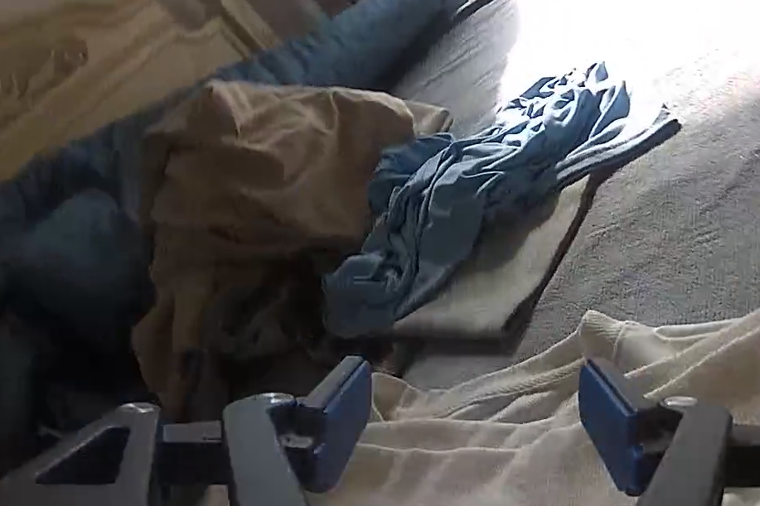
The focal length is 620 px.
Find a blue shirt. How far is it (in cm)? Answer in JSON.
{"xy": [486, 181], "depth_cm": 49.4}
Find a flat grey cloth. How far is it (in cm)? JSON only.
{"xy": [502, 289], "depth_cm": 41.7}
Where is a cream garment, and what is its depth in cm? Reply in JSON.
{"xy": [751, 372], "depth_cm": 19.6}
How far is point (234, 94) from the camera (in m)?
0.648
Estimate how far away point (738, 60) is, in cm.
44.2
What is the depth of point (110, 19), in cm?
150.6
